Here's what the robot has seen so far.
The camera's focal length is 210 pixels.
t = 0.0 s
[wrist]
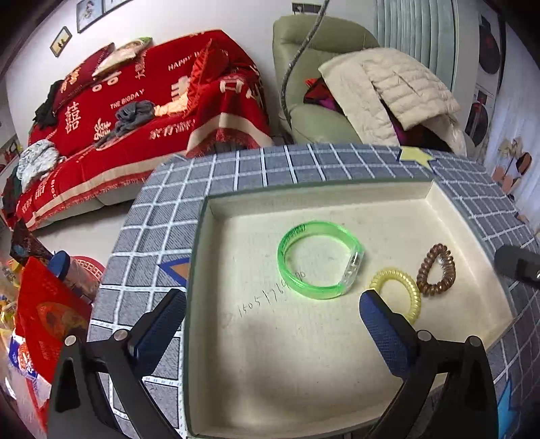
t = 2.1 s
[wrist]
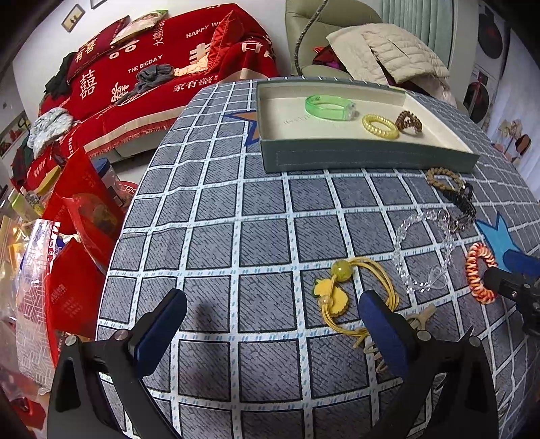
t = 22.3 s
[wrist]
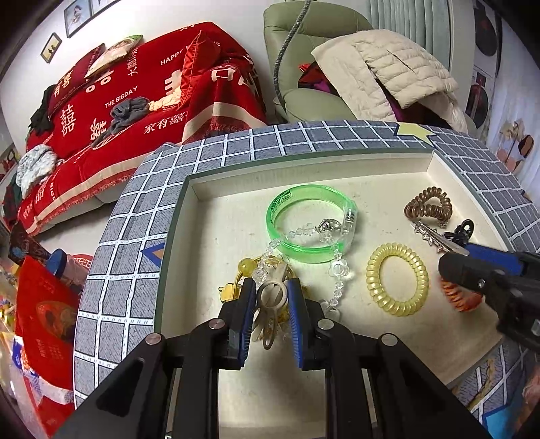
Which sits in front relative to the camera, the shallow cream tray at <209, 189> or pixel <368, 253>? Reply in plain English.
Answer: Comparing the shallow cream tray at <209, 189> with pixel <368, 253>, the nearer to the camera is pixel <368, 253>.
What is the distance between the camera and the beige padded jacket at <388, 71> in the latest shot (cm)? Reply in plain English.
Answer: The distance from the camera to the beige padded jacket at <388, 71> in the latest shot is 38.8 centimetres.
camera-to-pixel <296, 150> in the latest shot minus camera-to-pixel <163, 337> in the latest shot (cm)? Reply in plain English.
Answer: The distance from the camera to pixel <296, 150> in the latest shot exceeds that to pixel <163, 337> in the latest shot by 19.0 centimetres.
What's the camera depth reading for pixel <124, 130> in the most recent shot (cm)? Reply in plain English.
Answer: The depth at pixel <124, 130> in the most recent shot is 77.5 centimetres.
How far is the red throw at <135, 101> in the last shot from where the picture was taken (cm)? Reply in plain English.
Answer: In camera coordinates, the red throw at <135, 101> in the last shot has a depth of 87.1 centimetres.
